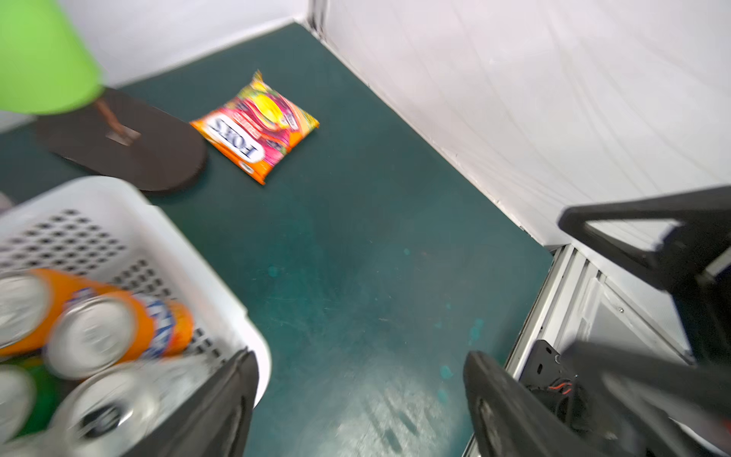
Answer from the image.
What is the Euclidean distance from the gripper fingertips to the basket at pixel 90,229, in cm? Roughly 32.6 cm.
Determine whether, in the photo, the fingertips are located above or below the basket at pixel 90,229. The fingertips appear below the basket at pixel 90,229 in the photo.
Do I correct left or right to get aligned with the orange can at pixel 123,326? left
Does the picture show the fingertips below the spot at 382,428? No.
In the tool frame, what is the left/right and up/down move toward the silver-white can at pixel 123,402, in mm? The in-plane displacement from the gripper axis to the silver-white can at pixel 123,402 amounts to 159 mm to the left and 91 mm down.
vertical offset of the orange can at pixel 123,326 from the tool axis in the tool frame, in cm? In the gripper frame, the vertical correction needed to align with the orange can at pixel 123,326 is 7.5 cm down.
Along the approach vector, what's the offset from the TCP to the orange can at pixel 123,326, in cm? Around 8.5 cm to go.
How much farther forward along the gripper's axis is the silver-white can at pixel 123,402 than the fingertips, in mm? Close to 39 mm.
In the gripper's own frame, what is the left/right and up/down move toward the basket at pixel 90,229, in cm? To center the basket at pixel 90,229 on the tool axis, the gripper moves 27.8 cm to the left and 3.7 cm down.
